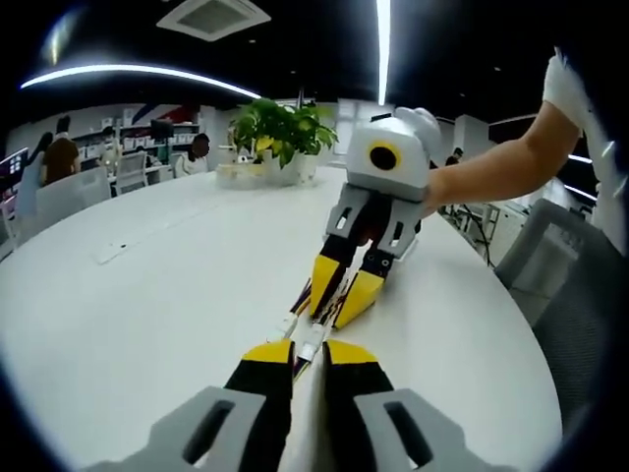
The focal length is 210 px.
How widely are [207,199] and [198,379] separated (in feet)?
1.641

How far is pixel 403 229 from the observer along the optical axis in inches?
6.70

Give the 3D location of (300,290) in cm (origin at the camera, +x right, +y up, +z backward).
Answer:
(-1.2, -4.5, -19.8)

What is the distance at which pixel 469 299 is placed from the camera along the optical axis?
193 mm

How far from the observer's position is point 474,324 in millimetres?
153

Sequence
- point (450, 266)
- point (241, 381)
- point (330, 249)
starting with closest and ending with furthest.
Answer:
point (241, 381) → point (330, 249) → point (450, 266)

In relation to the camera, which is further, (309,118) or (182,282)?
(309,118)

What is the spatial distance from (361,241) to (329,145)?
615mm

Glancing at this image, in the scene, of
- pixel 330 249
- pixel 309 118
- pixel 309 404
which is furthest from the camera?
pixel 309 118

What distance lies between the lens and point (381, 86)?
316.0cm

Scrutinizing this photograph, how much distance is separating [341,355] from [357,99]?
20.695 feet

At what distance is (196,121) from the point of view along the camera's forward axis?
4829mm

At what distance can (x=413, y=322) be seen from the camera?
16.4 centimetres

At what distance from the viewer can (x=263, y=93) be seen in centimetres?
469.6

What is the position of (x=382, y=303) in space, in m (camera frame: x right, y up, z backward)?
(0.068, -0.057, -0.188)

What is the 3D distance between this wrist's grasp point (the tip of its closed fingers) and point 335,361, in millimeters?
47

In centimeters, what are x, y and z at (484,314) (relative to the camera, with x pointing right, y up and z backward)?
(19.7, -8.0, -16.7)

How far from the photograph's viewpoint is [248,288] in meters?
0.193

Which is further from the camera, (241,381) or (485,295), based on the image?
(485,295)

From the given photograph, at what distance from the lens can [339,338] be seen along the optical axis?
0.483 ft

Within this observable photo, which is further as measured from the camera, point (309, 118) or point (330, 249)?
point (309, 118)

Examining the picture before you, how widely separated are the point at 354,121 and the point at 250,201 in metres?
5.683

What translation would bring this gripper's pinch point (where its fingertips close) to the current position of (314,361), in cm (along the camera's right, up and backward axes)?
(0.4, -3.0, -0.2)

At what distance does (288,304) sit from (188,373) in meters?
0.105

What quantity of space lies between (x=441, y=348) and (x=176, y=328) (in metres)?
0.219

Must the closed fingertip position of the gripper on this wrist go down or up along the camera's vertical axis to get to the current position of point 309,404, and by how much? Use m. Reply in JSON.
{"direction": "down", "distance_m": 0.044}

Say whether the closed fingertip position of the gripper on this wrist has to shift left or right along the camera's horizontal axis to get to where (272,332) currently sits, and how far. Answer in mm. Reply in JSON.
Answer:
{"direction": "left", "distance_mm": 26}
